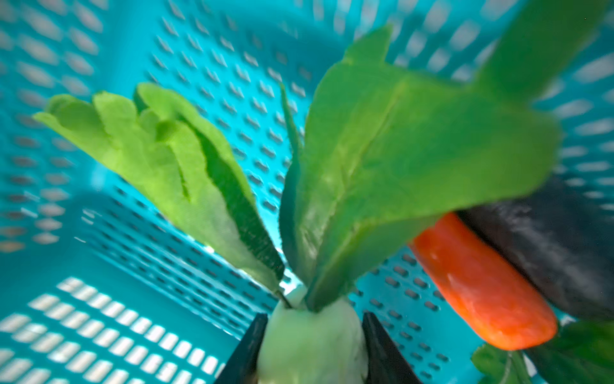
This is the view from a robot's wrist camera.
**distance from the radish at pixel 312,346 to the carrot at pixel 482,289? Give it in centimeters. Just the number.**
8.7

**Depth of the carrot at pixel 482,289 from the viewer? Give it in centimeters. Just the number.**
10.1

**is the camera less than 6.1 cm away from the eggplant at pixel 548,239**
No

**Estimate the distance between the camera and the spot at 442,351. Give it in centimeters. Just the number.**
15.1

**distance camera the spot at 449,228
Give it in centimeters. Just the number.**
10.5

